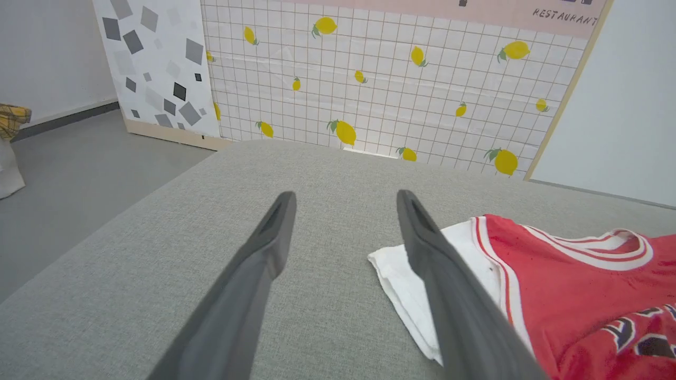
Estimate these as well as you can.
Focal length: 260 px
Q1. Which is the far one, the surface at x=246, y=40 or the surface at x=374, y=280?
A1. surface at x=246, y=40

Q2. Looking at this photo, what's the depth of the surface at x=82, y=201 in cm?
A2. 84.4

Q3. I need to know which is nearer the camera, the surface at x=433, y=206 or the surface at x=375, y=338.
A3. surface at x=375, y=338

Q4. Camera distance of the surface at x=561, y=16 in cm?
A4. 68.1

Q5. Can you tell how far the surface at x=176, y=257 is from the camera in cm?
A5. 24.7

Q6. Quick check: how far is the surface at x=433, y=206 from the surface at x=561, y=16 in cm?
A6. 78.1

